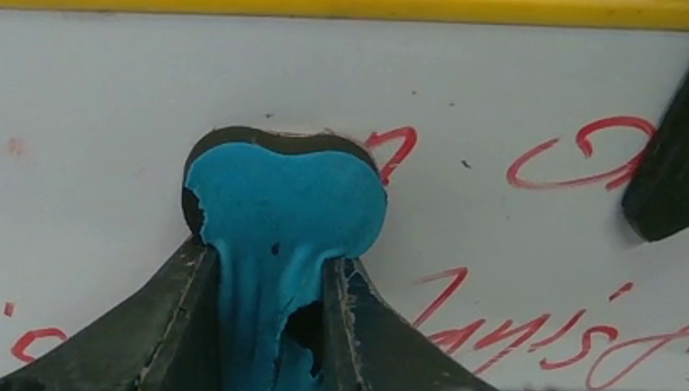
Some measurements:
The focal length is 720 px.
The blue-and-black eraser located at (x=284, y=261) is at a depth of 127mm.
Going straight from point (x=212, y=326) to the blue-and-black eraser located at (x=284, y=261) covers 17mm.
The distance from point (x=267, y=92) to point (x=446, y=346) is 88mm.
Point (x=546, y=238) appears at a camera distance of 165mm.
